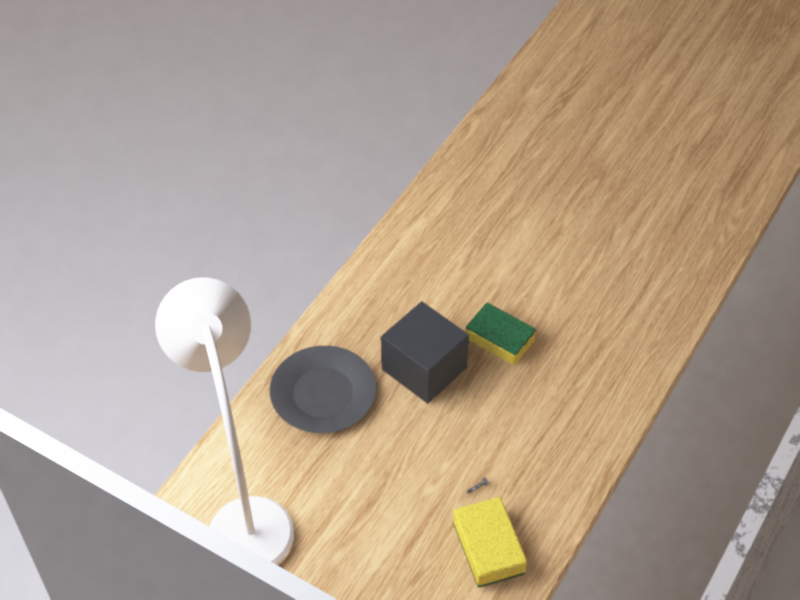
At its longest, the sponge seen at (489, 542) measures roughly 0.1 m.
In this image, the depth of the plate is roughly 2.0 m.
The scene depth at the sponge seen at (489, 542) is 1.8 m.
